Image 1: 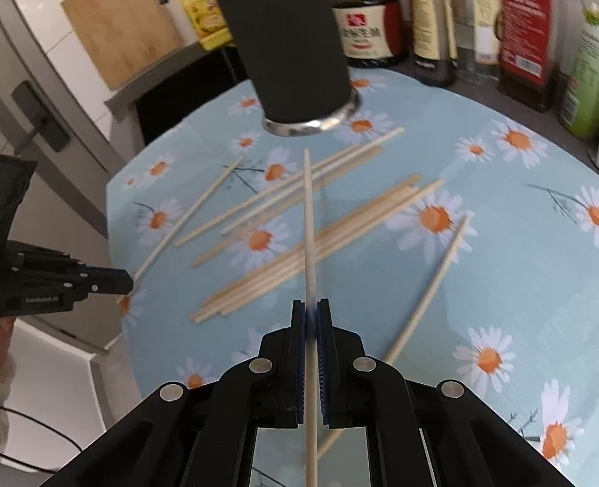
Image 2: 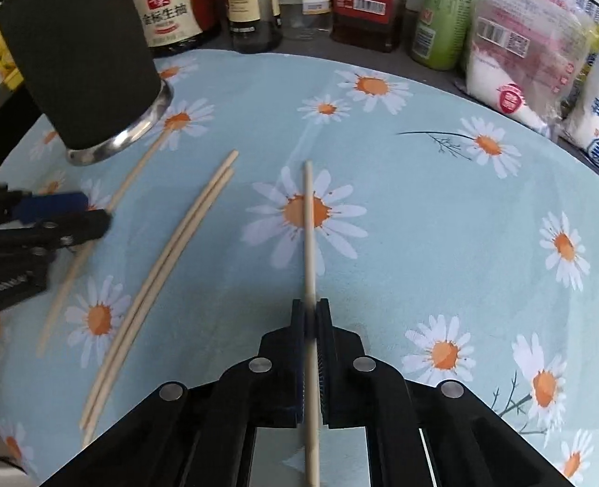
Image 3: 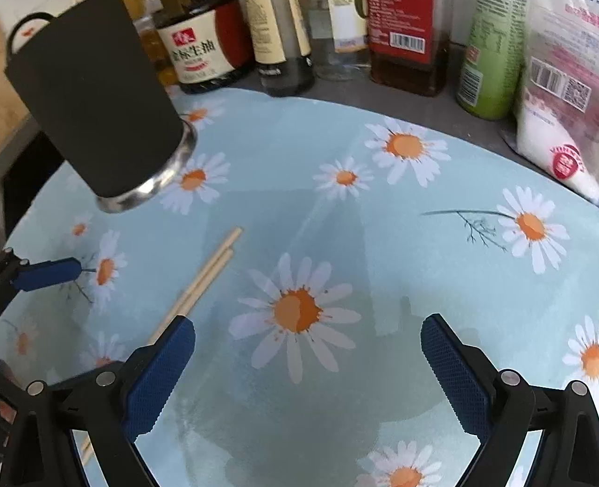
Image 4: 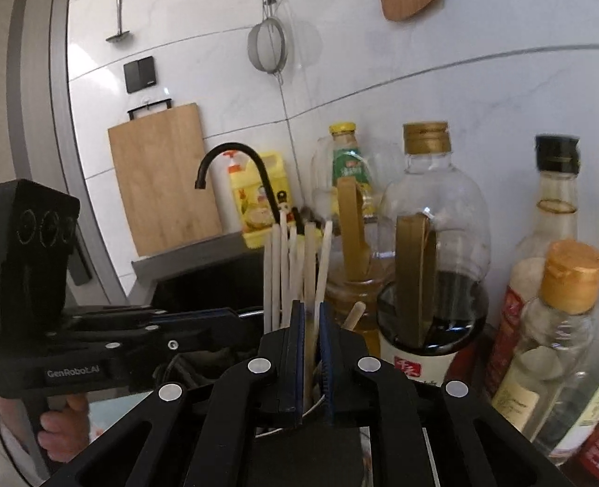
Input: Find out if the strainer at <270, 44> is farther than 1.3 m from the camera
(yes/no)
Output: no
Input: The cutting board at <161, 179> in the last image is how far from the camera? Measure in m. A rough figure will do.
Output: The picture puts the cutting board at <161, 179> in the last image at a depth of 0.67 m.
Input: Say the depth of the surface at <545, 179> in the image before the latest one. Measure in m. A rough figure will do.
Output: The estimated depth of the surface at <545, 179> in the image before the latest one from the camera is 0.15 m.
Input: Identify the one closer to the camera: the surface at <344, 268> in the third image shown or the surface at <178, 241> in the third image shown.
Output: Comparing the surface at <344, 268> in the third image shown with the surface at <178, 241> in the third image shown, the nearer to the camera is the surface at <344, 268> in the third image shown.
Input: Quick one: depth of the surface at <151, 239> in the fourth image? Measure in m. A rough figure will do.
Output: Seen from the camera, the surface at <151, 239> in the fourth image lies at a depth of 0.71 m.
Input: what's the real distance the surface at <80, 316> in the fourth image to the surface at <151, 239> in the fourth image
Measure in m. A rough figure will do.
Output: The straight-line distance between the surface at <80, 316> in the fourth image and the surface at <151, 239> in the fourth image is 0.62 m.
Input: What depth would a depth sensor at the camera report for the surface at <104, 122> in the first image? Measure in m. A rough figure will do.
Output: From where the picture was taken, the surface at <104, 122> in the first image is about 0.69 m away.
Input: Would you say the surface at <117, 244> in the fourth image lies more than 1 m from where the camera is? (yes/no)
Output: no
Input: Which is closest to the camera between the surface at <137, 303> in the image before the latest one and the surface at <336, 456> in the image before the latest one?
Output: Of the surface at <137, 303> in the image before the latest one and the surface at <336, 456> in the image before the latest one, the lower depth value goes to the surface at <336, 456> in the image before the latest one.
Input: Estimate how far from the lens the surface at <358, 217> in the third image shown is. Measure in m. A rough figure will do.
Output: Relative to the camera, the surface at <358, 217> in the third image shown sits at a depth of 0.17 m.
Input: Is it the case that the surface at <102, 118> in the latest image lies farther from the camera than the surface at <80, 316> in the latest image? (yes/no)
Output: yes
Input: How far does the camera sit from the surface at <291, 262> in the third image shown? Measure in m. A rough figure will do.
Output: The camera sees the surface at <291, 262> in the third image shown at a depth of 0.16 m.
